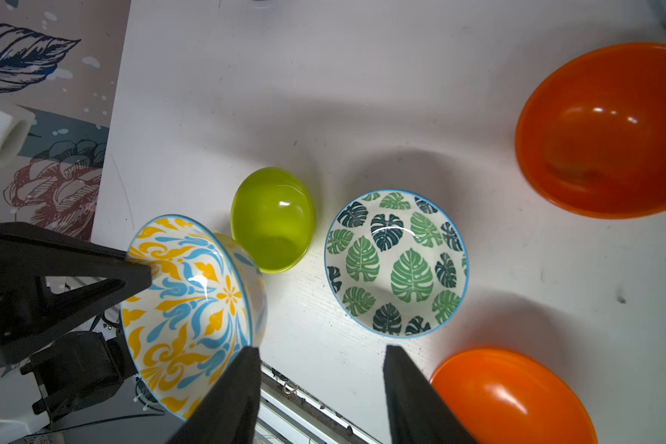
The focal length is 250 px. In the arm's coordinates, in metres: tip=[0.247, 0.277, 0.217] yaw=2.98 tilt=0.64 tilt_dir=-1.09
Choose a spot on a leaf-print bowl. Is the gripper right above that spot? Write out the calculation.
Leaf-print bowl: pixel (396, 261)
Going straight down, the gripper lands at: (392, 275)
Gap right in the image ≈ 0.005 m
Gap up in the image ≈ 0.014 m
Image right, in the arm's axes = (cos(yaw), sin(yaw)) = (cos(2.98), sin(2.98)) = (-0.987, 0.161)
Image up, in the arm's axes = (-sin(yaw), cos(yaw)) = (-0.161, -0.987)
Move = gap right × image right + gap up × image up = 0.005 × (-0.987, 0.161) + 0.014 × (-0.161, -0.987) = (-0.007, -0.013) m
Goal = tip + move = (0.247, 0.277) + (-0.007, -0.013) = (0.240, 0.264) m
Distance to move = √((-0.007)² + (-0.013)²) = 0.015 m
Lined up (within 0.02 m)? 0.015 < 0.02, so yes
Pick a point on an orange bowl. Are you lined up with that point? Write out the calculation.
Orange bowl: pixel (600, 131)
Going straight down, the gripper lands at: (392, 275)
Gap right in the image ≈ 0.166 m
Gap up in the image ≈ 0.122 m
Image right, in the arm's axes = (cos(yaw), sin(yaw)) = (cos(2.98), sin(2.98)) = (-0.987, 0.161)
Image up, in the arm's axes = (-sin(yaw), cos(yaw)) = (-0.161, -0.987)
Move = gap right × image right + gap up × image up = 0.166 × (-0.987, 0.161) + 0.122 × (-0.161, -0.987) = (-0.183, -0.094) m
Goal = tip + move = (0.247, 0.277) + (-0.183, -0.094) = (0.064, 0.183) m
Distance to move = √((-0.183)² + (-0.094)²) = 0.206 m
Lined up (within 0.02 m)? 0.206 ≥ 0.02, so no
